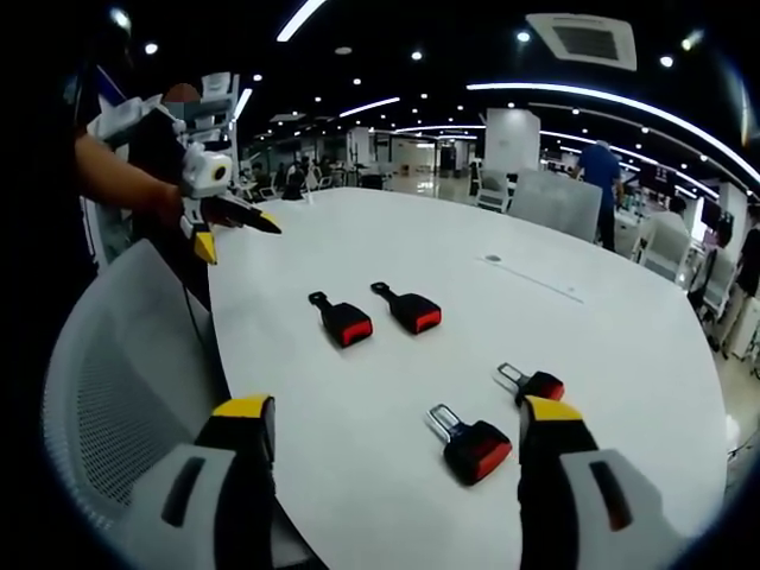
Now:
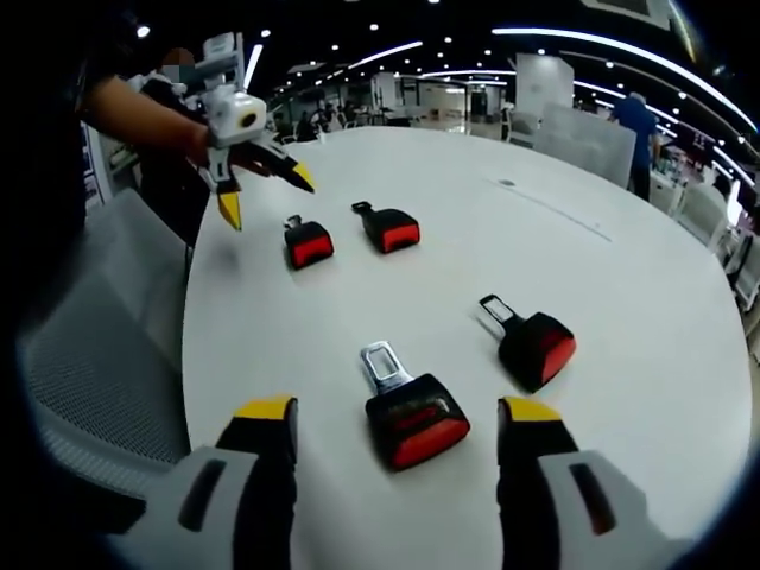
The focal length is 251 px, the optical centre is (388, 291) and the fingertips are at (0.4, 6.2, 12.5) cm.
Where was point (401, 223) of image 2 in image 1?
[428, 310]
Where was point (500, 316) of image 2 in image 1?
[513, 377]
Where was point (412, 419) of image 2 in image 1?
[479, 451]
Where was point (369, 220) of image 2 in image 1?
[393, 302]
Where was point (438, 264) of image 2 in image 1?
[459, 341]
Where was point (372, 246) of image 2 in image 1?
[401, 326]
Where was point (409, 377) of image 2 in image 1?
[468, 424]
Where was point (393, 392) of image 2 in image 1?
[462, 435]
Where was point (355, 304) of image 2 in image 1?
[405, 377]
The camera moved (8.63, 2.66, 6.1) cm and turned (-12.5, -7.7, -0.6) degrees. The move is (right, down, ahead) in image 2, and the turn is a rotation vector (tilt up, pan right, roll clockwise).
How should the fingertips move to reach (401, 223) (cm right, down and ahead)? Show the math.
Same point in image 1: (428, 310)
Lens distortion: small
Corrected for the turn = (428, 310) rotated by (12.5, 7.7, 0.6) degrees = (464, 255)
Shift in x = 464 - 401 = 63 px
Pixels from centre = 464 - 388 = 76 px
Depth = (focal length * move right - pixels from centre * move ahead) / shift = (251 * 8.63 - 76 * 6.1) / 63 = (2166.13 - 463.6) / 63 = 1702.53 / 63 = 27.0 cm
Right of the camera ~ 1.5 cm
Down from the camera ~ -7.5 cm
From the fingertips = (right, down, depth) - fingertips = (1.5, -7.5, 27.0) - (0.4, 6.2, 12.5) = (1.1, -13.7, 14.5) cm
Between the fingers? no
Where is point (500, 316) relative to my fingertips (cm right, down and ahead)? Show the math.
Same point in image 1: (513, 377)
Lens distortion: too large to triangulate
Depth by eye ~ 18.8 cm
Right of the camera ~ 9.0 cm
Down from the camera ~ 2.0 cm
From the fingertips = (right, down, depth) - fingertips = (9.0, 2.0, 18.8) - (0.4, 6.2, 12.5) = (8.6, -4.2, 6.3) cm
Between the fingers? no
